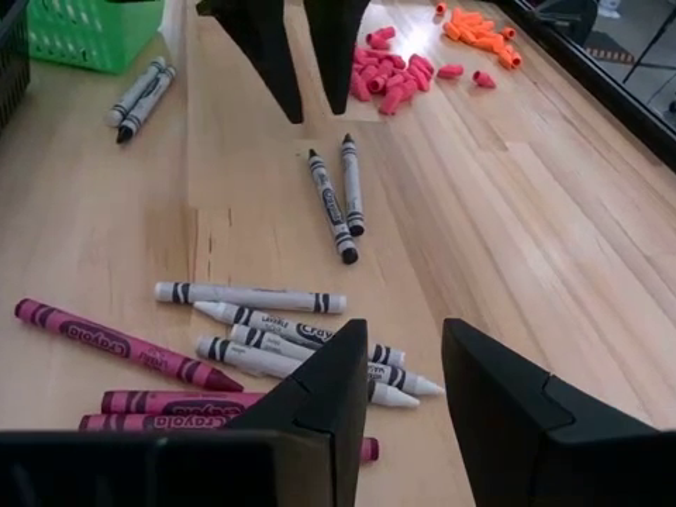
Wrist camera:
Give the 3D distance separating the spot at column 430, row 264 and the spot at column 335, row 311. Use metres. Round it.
0.07 m
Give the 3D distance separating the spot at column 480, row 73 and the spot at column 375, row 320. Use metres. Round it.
0.29 m
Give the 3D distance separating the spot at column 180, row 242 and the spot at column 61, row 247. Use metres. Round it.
0.05 m
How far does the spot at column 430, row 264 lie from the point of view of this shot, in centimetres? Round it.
24 cm
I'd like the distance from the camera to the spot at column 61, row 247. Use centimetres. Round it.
21 cm
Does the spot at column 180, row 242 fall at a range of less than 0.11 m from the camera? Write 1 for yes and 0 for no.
0
